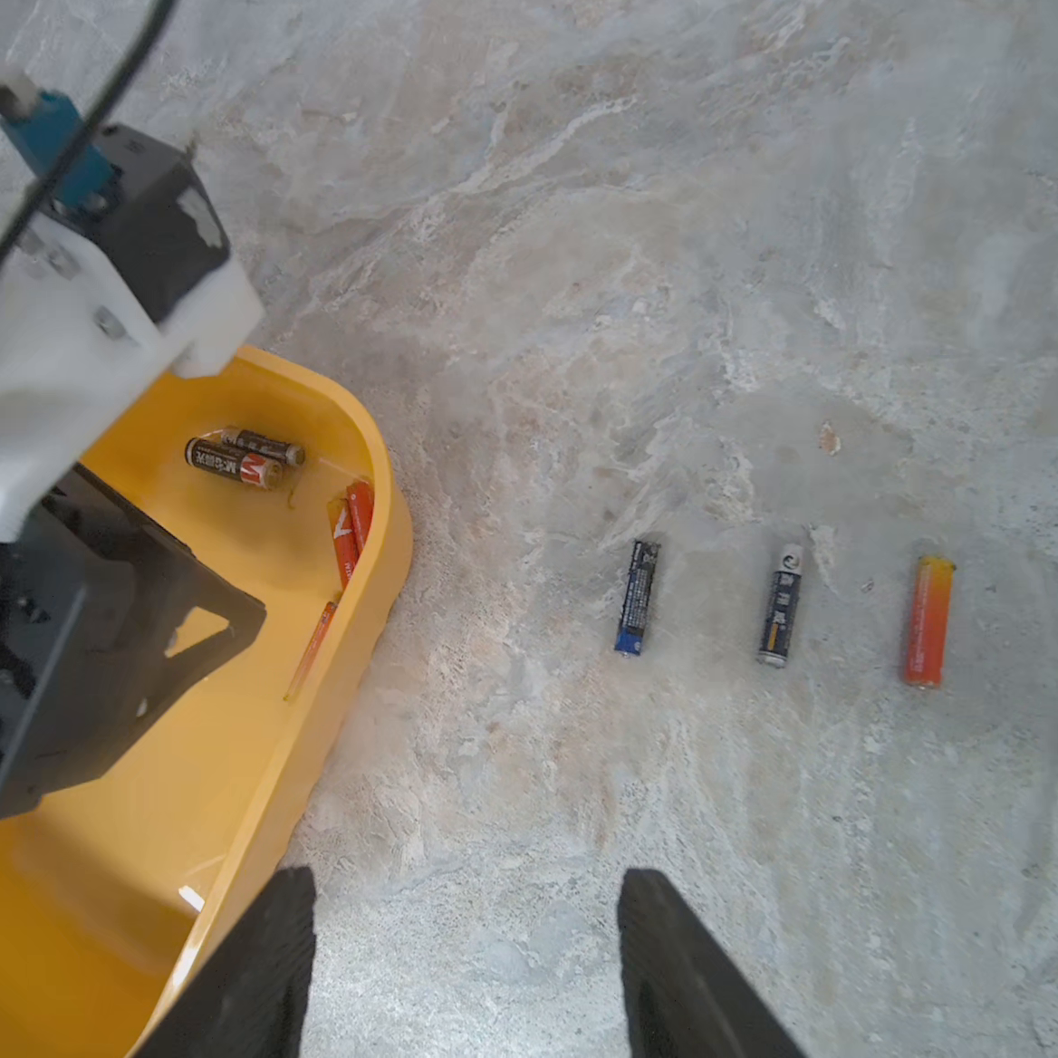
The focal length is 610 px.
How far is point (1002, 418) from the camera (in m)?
0.228
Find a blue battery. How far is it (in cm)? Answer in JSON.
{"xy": [632, 625], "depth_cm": 23.6}
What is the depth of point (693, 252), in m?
0.272
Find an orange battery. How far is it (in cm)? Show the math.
Position in the image: (922, 670)
Edges: (921, 687), (936, 556)
Apparent size = sqrt((936 - 921)**2 + (687 - 556)**2) = 132 px
Physical size ~ 4.3 cm
Depth = focal length * physical size / apparent size = 610 * 4.3 / 132 = 19.9 cm
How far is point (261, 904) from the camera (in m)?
0.079
